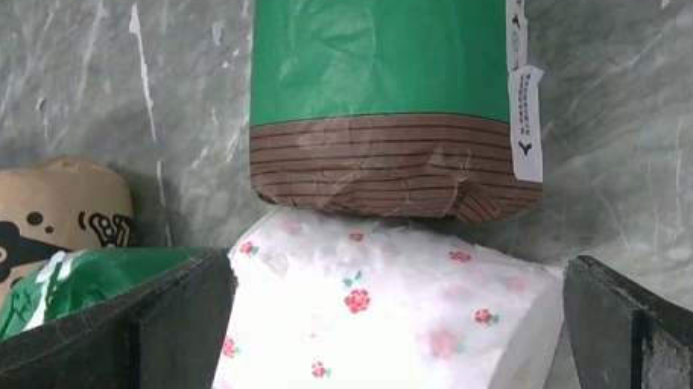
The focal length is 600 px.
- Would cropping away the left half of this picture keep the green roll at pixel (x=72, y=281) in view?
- no
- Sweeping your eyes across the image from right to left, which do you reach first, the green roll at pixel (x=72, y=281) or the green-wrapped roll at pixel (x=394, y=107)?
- the green-wrapped roll
